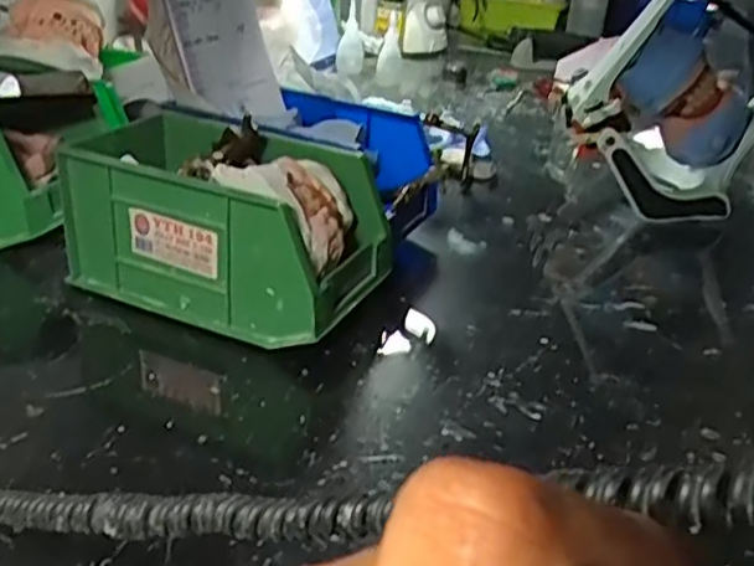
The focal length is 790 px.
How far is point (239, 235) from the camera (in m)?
0.428
